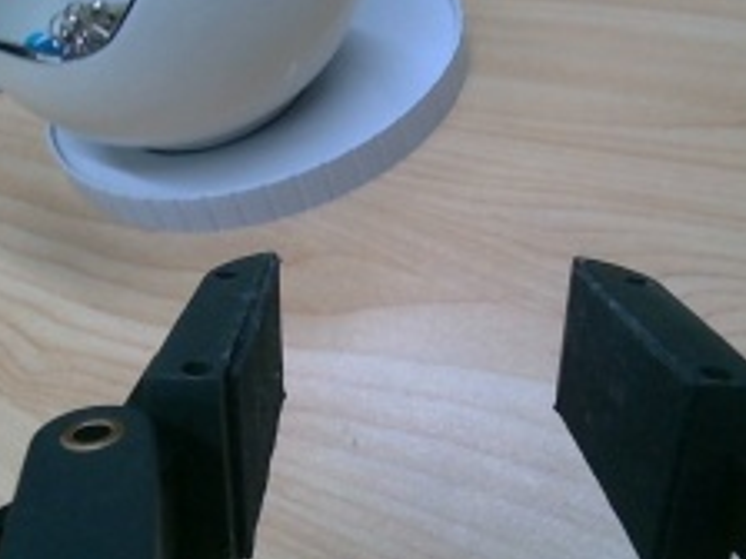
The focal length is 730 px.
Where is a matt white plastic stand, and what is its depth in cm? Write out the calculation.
Position in the image: (384, 94)
Opposite edges: (105, 211), (461, 16)
Size in pixels = √((461 - 105)² + (211 - 16)²) = 406 px
True size ≈ 14.8 cm
Depth = focal length · true size / size in pixels = 730 · 14.8 / 406 = 26.6 cm
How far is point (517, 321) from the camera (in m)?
0.195
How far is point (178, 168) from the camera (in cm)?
24.6
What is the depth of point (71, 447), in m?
0.068
